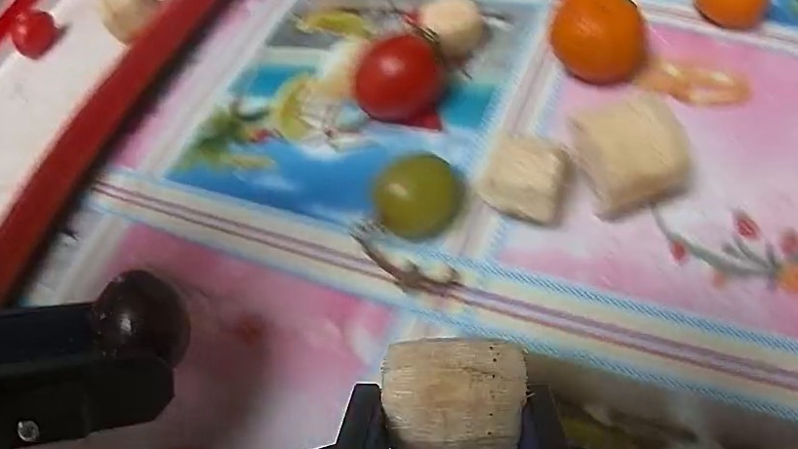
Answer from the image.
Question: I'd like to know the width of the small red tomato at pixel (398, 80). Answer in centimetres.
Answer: 3.2

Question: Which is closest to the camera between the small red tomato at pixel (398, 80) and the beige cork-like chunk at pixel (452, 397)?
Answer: beige cork-like chunk

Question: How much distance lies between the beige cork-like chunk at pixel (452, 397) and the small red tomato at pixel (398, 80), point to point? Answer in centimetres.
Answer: 12.6

